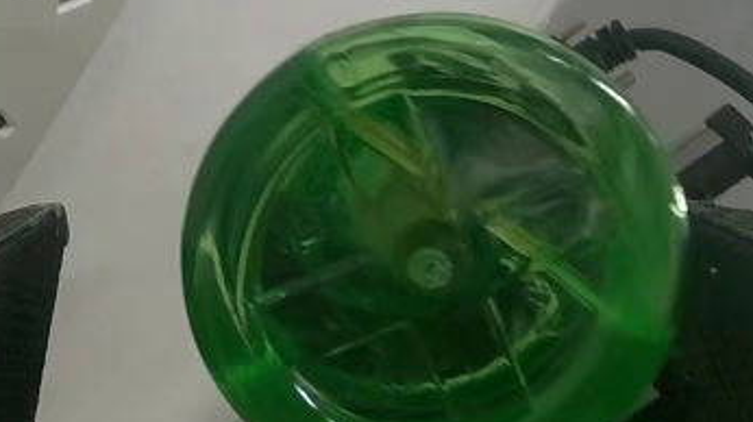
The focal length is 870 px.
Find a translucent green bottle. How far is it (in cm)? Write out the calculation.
Location: (438, 220)
Opposite edges: (183, 255), (680, 255)
Span in pixels = 680 - 183 = 497 px
Real span ≈ 5.4 cm
Depth = focal length * real span / span in pixels = 870 * 5.4 / 497 = 9.5 cm
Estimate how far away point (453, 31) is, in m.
0.096
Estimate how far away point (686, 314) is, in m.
0.092
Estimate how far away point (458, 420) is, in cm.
9.5
